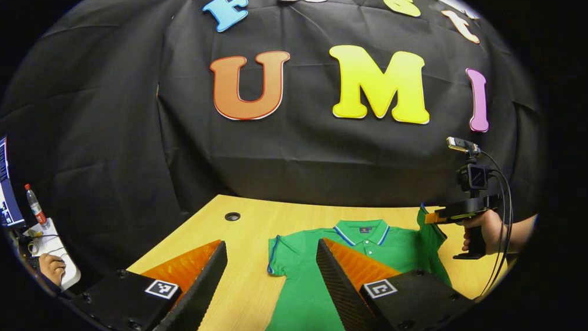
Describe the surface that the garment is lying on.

It is lying on a light wooden tabletop.

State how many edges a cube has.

A cube has 12 edges.

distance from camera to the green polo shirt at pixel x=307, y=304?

257 mm

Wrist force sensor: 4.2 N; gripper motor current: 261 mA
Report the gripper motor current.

The gripper motor current is 261 mA.

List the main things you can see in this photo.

There is a green polo shirt, a wooden table, a black cloth backdrop, colourful letters, gripper jaws and a hand holding another gripper.

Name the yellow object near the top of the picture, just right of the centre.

A yellow letter M

